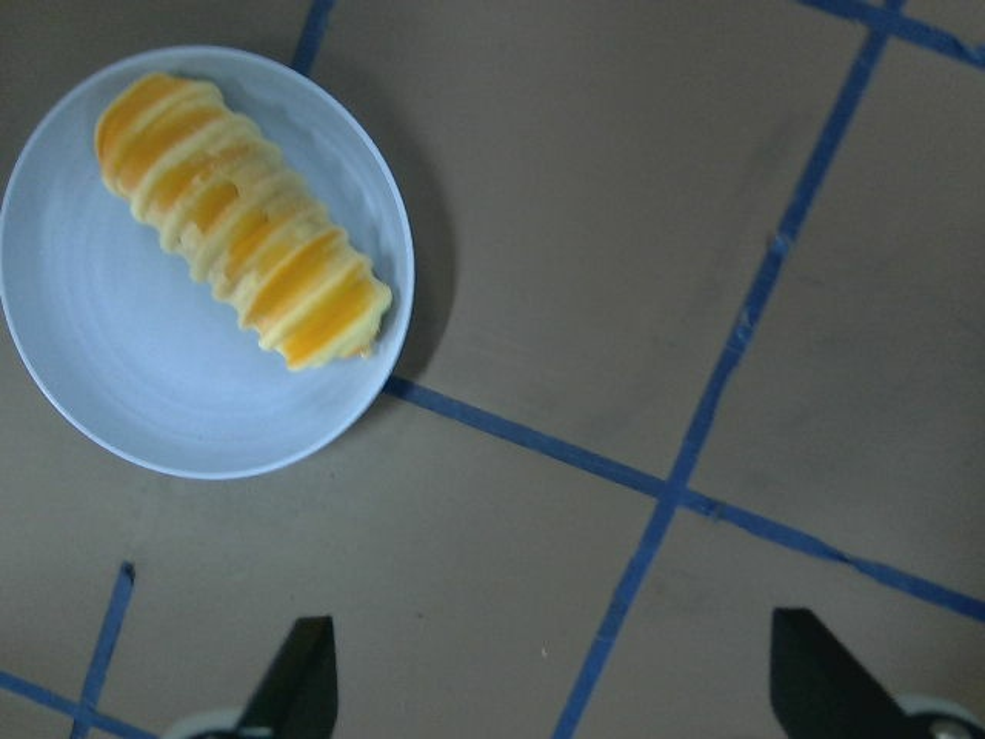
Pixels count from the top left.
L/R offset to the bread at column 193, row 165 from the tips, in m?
left: 0.141

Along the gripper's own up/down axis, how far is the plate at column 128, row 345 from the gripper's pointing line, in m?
up: 0.047

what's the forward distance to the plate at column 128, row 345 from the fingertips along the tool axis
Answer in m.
0.205

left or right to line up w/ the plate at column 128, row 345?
left

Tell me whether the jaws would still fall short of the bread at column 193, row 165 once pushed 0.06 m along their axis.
Yes

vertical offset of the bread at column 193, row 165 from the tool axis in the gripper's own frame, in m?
up: 0.128

